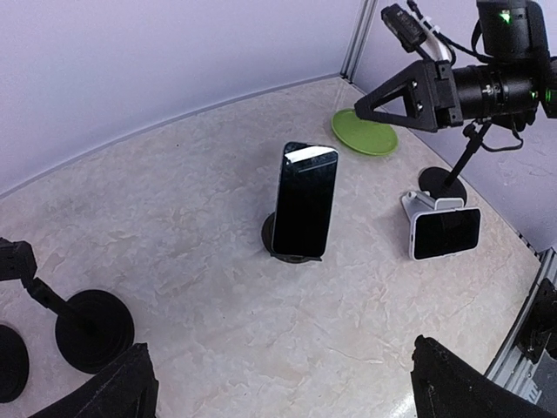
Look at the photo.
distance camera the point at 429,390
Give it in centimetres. Looks like 8.0 cm.
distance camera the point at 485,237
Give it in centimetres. Looks like 51.6 cm.
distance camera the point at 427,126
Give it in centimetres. Looks like 25.6 cm.
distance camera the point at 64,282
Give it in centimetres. Looks like 35.6 cm.
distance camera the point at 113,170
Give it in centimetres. Looks like 48.7 cm.
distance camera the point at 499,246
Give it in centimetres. Looks like 50.8 cm.
